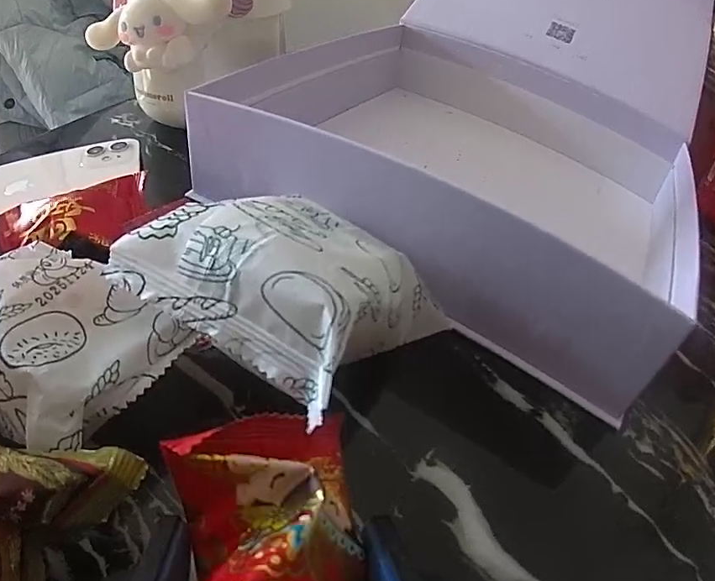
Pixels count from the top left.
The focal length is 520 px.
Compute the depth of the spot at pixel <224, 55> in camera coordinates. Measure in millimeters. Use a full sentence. From the viewpoint of this photo, the spot at pixel <224, 55> is 264 mm away.
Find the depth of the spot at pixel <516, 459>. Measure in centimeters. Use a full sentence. Relative to the camera, the spot at pixel <516, 459> sits at a depth of 16.8 cm.
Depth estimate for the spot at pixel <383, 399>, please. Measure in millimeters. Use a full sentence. The camera sees the spot at pixel <383, 399> at a depth of 179 mm.
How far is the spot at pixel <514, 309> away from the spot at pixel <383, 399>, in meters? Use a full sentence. The estimated distance from the spot at pixel <383, 399> to the spot at pixel <514, 309> is 0.060 m.
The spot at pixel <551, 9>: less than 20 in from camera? Yes
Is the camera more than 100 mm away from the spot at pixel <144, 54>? Yes
